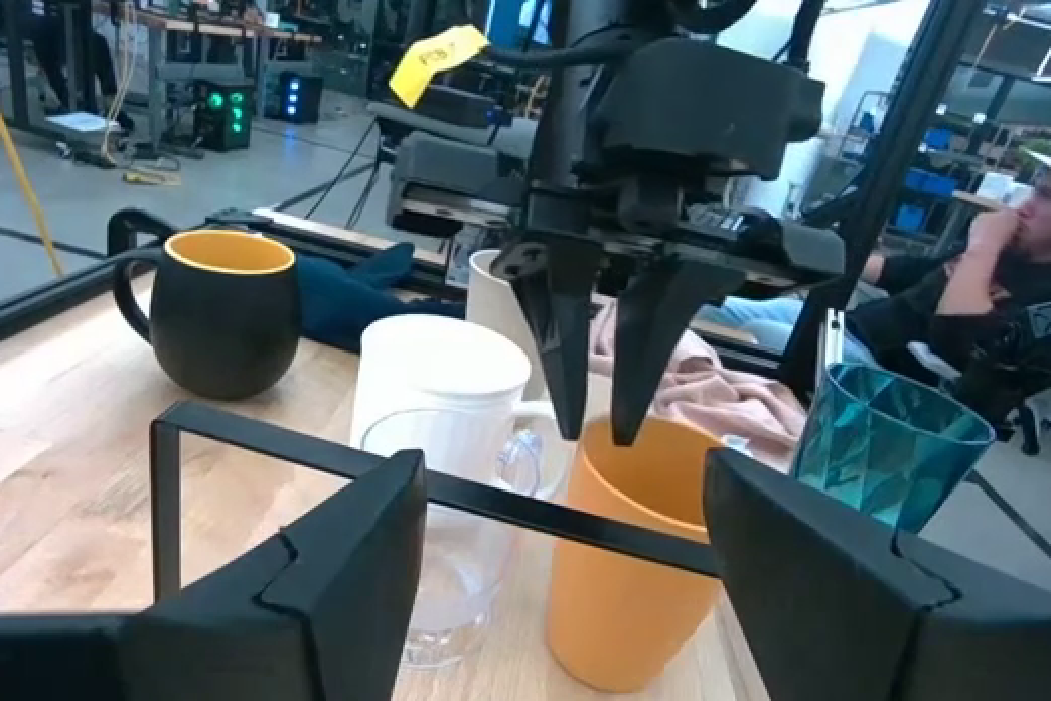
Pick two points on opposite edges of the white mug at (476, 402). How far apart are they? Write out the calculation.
Real size ~ 9.1 cm
Edge pixels: (359, 371), (541, 420)
Size in pixels = sqrt((541 - 359)**2 + (420 - 371)**2) = 188 px
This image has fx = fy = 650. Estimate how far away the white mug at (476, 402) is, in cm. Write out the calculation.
Depth = focal length * real size / size in pixels = 650 * 9.1 / 188 = 31.5 cm
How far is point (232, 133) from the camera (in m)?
4.794
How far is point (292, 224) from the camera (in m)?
0.881
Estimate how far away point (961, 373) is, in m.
0.875
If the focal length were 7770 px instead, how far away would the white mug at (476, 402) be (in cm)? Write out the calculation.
Depth = focal length * real size / size in pixels = 7770 * 9.1 / 188 = 376.1 cm
